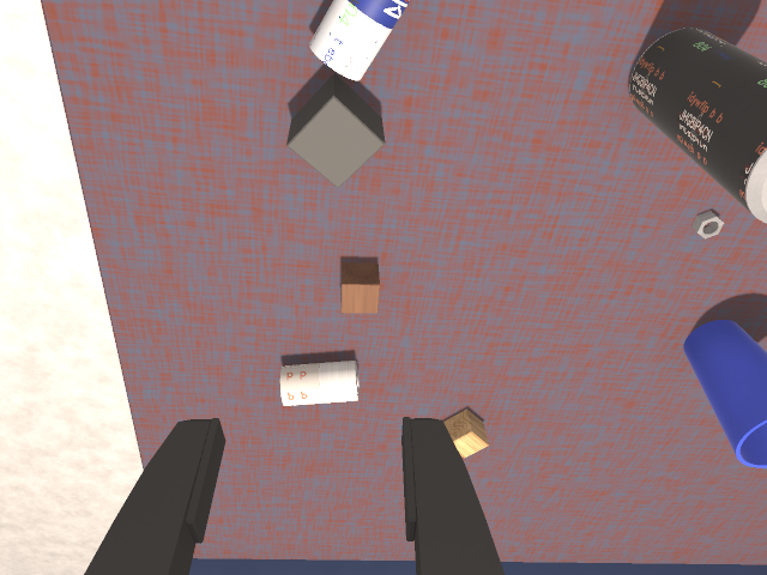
Approach-axis distance from fingertips to the block at x=466, y=433, please.
=> About 217 millimetres along the axis.
Would the gripper still be short of the block at x=360, y=288 after advancing 150 millimetres in the direction it points? Answer yes or no.
=> Yes.
What is the distance between the camera and the battery at x=355, y=34?
=> Around 285 millimetres.
